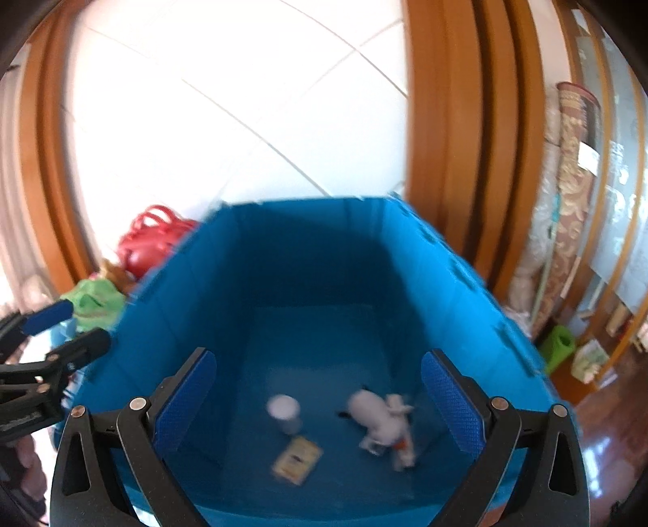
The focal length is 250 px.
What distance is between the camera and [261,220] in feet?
1.481

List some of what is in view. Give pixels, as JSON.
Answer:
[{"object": "flat yellow card", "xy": [298, 460]}, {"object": "white plush toy", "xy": [381, 422]}, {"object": "small white cup", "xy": [284, 412]}]

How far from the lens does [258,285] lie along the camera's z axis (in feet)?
1.695

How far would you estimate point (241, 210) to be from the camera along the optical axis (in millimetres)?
441

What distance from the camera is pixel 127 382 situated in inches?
6.10

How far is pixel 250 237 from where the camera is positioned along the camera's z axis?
1.531ft

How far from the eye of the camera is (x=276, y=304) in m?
0.542
